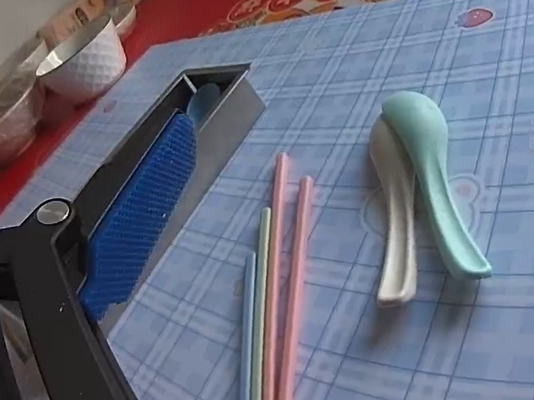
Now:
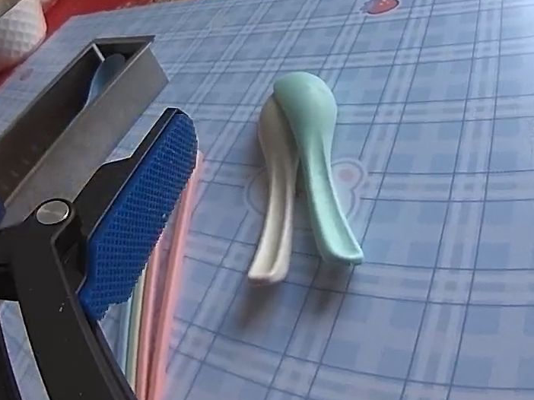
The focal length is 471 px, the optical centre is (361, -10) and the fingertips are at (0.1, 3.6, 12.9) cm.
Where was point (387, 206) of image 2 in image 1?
[507, 218]
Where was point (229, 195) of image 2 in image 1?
[345, 218]
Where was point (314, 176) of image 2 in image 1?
[433, 194]
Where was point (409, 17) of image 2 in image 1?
[505, 28]
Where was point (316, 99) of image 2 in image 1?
[427, 117]
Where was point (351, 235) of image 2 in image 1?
[477, 249]
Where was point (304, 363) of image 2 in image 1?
[436, 377]
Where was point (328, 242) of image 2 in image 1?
[456, 258]
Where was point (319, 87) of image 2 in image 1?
[428, 104]
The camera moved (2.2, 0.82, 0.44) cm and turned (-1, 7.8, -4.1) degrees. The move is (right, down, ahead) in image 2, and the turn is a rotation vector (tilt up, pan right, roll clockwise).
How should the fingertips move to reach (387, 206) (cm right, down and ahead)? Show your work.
Match in image 1: (507, 218)
Lens distortion: too large to triangulate
Depth by eye ≈ 20.1 cm
Right of the camera ≈ 1.2 cm
Down from the camera ≈ 10.0 cm
Offset = (right, down, depth) − fingertips = (1.2, 10.0, 20.1) − (0.1, 3.6, 12.9) = (1.1, 6.4, 7.2) cm
Between the fingers? no
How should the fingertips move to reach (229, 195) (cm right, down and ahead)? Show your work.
Match in image 1: (345, 218)
Lens distortion: too large to triangulate
Depth by eye ≈ 23.4 cm
Right of the camera ≈ -7.3 cm
Down from the camera ≈ 11.2 cm
Offset = (right, down, depth) − fingertips = (-7.3, 11.2, 23.4) − (0.1, 3.6, 12.9) = (-7.4, 7.6, 10.5) cm
Between the fingers? no
